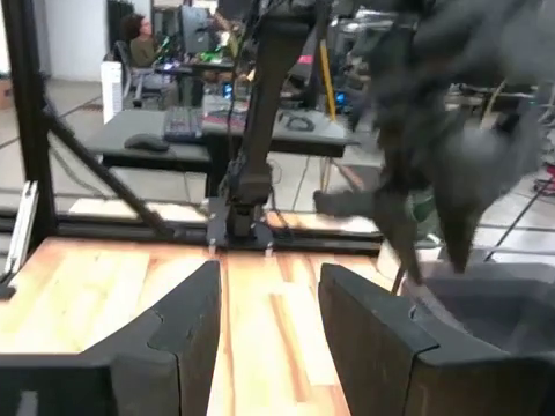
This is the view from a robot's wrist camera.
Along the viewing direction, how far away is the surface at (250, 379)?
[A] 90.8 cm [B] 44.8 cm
[B]
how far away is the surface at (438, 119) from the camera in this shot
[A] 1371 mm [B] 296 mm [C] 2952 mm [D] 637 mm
[B]
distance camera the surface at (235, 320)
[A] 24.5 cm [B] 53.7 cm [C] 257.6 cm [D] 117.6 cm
[B]
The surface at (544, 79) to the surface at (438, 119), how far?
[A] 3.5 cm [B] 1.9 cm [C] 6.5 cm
[C]
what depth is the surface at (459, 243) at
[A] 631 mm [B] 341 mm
[B]
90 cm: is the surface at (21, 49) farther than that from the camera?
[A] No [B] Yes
[A]
